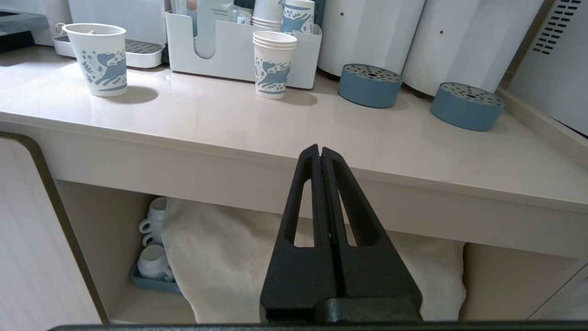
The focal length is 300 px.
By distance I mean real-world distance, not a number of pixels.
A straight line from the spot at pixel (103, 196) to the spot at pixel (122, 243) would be 15.1 cm long.
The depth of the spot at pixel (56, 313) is 62.8 cm.
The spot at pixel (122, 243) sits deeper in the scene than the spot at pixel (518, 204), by 27.4 cm.
